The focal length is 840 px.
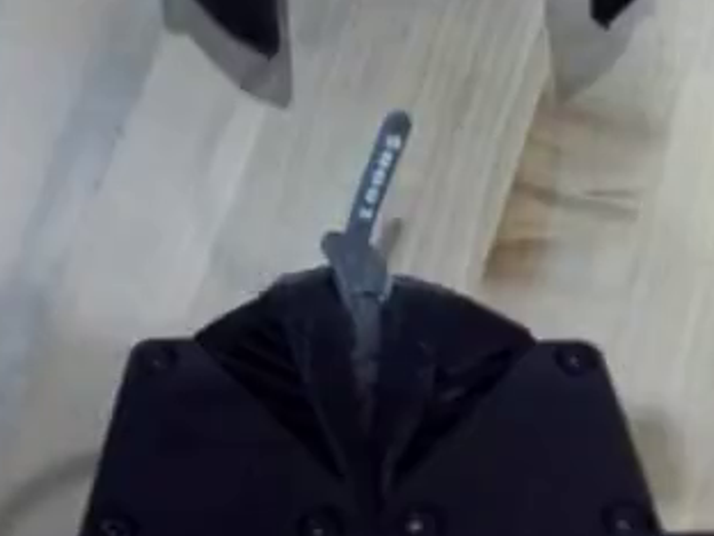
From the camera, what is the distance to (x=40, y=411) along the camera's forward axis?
0.287 m

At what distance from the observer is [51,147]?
0.298 m

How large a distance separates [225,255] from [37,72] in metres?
0.097

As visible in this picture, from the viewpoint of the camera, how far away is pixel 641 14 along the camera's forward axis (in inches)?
11.94

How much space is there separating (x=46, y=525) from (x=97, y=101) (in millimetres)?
147

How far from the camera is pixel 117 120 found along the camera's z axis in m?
0.299

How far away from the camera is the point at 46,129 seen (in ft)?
0.980

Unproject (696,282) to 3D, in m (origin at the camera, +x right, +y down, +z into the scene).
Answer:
(0.118, 0.005, 0.291)

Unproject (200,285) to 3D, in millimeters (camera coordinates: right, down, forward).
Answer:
(-55, 6, 292)

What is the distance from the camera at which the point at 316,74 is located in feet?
0.986

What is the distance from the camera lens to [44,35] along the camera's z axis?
303mm

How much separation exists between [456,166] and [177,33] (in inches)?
4.43

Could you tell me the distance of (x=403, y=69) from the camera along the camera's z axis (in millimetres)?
301

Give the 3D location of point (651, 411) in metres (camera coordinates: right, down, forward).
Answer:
(0.099, 0.048, 0.285)

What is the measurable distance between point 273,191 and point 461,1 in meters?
0.098

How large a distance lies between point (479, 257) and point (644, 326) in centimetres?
6.1

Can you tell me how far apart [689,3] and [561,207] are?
0.092 m

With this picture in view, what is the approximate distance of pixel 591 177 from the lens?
11.64 inches
